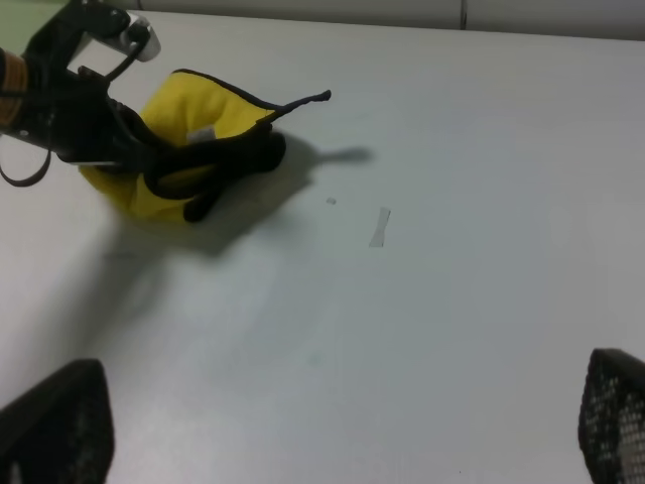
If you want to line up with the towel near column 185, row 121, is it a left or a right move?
Confirmed: left.

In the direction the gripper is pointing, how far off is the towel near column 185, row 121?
15.5in along the approach axis.

